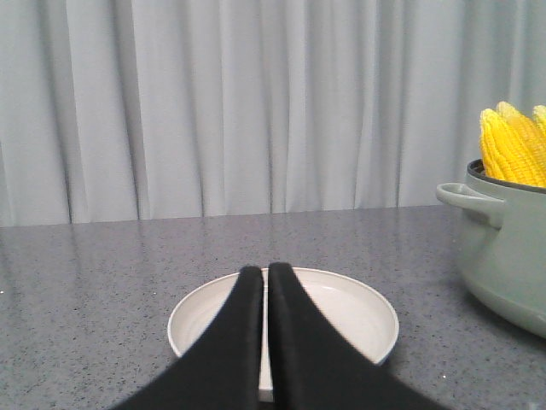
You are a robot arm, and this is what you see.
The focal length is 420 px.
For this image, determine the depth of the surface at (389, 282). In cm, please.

48.2cm.

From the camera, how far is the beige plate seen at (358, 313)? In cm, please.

39.1cm.

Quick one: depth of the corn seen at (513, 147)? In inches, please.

16.3in.

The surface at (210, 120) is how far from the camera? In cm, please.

76.6cm.

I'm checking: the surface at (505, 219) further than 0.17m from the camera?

Yes.

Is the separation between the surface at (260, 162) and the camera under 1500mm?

Yes.

